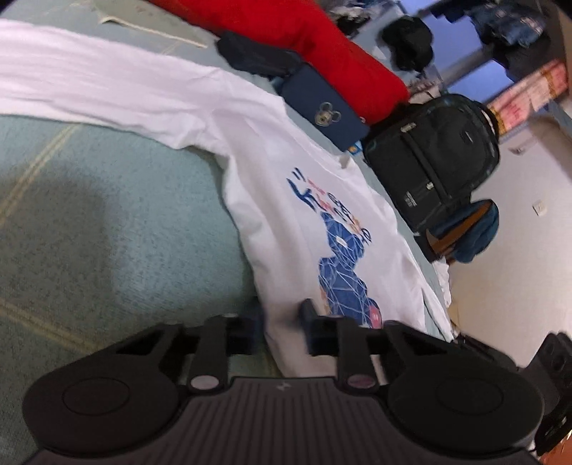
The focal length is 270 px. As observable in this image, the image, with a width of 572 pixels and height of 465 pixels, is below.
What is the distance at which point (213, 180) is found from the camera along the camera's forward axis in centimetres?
17.3

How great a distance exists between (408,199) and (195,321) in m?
0.69

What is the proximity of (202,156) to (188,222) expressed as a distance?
2.41 inches

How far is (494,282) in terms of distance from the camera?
1307 millimetres

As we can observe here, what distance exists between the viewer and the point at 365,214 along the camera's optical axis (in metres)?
0.38

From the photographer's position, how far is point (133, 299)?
3.86 inches

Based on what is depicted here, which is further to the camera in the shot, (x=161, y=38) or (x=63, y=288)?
(x=161, y=38)

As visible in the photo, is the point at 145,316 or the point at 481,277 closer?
the point at 145,316

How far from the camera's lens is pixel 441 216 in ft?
2.31

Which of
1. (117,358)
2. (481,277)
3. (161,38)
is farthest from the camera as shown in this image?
(481,277)

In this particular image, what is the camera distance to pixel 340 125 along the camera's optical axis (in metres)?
0.47

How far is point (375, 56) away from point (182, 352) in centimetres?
198.4

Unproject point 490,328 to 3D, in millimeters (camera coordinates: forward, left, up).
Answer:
(1224, -1295, -542)

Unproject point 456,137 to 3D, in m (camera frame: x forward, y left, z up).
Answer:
(0.578, -0.476, 0.286)

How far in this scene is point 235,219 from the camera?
0.555 feet

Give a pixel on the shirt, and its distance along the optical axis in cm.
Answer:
(300,200), 24.4 cm

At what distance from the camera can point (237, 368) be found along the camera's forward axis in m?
0.12

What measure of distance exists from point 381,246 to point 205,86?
0.30m

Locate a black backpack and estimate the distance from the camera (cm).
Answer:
(432, 161), 62.0 cm
